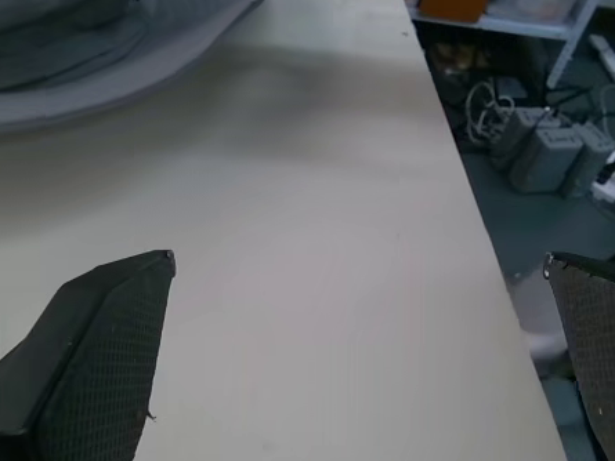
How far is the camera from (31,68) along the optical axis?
35.3 centimetres

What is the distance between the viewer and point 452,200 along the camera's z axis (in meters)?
0.35

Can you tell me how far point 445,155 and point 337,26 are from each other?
0.16 m

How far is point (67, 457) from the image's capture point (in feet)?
0.20

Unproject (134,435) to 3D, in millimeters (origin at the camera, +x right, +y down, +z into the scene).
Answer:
(-25, 30, 80)

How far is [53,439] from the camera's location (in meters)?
0.06

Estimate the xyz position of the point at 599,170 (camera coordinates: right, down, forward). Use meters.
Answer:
(0.820, -0.170, 1.518)

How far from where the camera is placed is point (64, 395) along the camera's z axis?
6.1 centimetres

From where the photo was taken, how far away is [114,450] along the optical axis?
7.3cm

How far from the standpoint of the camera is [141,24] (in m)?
0.41

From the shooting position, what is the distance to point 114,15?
1.276 feet

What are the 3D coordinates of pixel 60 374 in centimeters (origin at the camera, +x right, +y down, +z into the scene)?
(-2.8, 1.6, 6.2)

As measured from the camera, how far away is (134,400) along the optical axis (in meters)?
0.08

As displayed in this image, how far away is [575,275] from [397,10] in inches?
17.98
